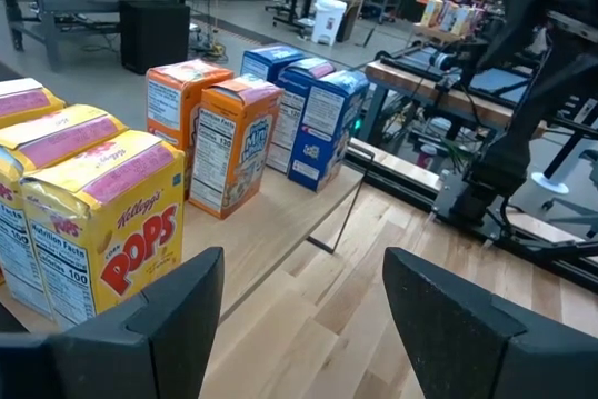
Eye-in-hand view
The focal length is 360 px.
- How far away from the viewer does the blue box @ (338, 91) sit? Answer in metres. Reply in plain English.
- 0.358 m, roughly.
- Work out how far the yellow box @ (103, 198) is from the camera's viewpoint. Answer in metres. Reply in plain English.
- About 0.164 m from the camera.
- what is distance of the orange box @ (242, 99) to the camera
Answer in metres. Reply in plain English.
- It's 0.285 m away.
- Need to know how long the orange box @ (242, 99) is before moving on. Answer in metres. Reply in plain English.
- I make the orange box @ (242, 99) about 0.132 m.
